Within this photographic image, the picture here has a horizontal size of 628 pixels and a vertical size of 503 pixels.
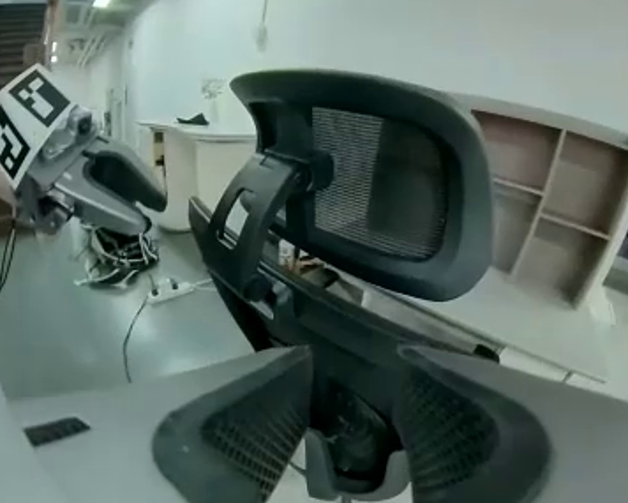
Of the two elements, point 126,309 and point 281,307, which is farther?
point 126,309

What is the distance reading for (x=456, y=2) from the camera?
63.6 cm

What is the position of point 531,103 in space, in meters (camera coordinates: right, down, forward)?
(0.721, -0.484, 0.630)

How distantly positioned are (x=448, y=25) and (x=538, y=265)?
95.7cm

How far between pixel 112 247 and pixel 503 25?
84.47 inches

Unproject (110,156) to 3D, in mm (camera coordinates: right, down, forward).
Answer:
(-225, -96, 247)

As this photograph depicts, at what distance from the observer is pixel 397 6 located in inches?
29.94

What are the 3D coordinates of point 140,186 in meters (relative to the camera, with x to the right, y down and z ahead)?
(-0.193, -0.067, 0.267)

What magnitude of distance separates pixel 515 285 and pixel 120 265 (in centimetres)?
191.3

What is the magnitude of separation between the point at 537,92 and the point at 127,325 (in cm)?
189.4

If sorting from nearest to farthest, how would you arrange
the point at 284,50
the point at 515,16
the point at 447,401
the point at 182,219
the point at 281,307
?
the point at 447,401 → the point at 281,307 → the point at 515,16 → the point at 284,50 → the point at 182,219

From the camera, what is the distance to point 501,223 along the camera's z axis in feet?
2.706

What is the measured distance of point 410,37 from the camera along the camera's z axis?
2.582 feet

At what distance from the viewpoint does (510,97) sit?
66.6 centimetres

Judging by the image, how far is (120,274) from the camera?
1.381 metres

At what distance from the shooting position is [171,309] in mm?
1255

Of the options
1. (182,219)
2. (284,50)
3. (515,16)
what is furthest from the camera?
(182,219)

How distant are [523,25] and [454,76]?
0.314 m

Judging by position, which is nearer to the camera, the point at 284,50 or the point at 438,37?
the point at 438,37

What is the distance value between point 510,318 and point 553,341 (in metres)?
0.138

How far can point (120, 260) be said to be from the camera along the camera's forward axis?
139.1 centimetres

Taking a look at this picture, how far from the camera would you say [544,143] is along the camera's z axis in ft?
2.133

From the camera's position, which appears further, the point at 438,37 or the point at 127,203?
the point at 438,37
